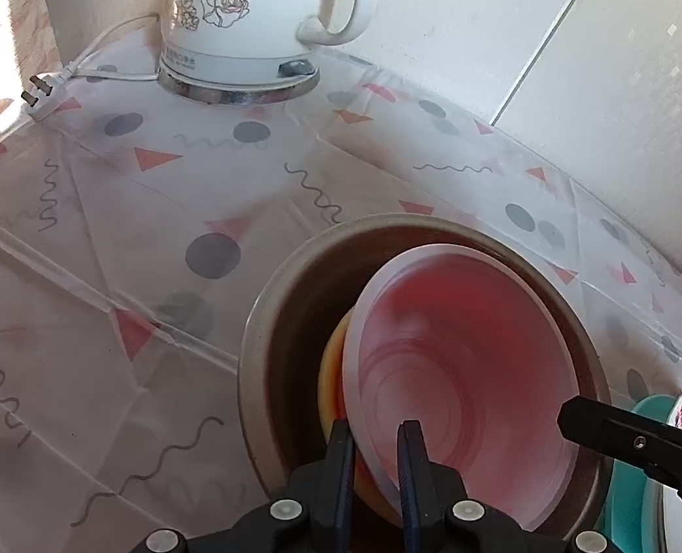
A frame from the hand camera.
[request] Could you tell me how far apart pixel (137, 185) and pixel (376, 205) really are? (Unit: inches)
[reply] 6.3
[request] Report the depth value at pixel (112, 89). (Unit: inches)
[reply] 11.1
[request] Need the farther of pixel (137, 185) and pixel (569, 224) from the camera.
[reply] pixel (569, 224)
